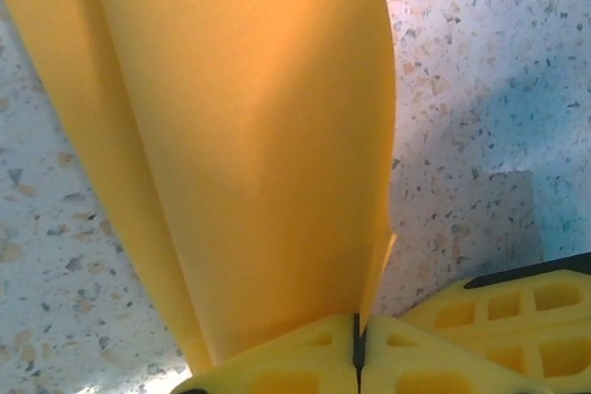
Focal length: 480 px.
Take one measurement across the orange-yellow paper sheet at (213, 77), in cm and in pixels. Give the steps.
Physical size ≈ 6.4 cm
Endpoints: (68, 130), (386, 15)
Apparent size = √((386 - 68)² + (130 - 15)²) = 338 px
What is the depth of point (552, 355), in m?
0.092
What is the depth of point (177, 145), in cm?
8.3
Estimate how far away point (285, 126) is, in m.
0.090
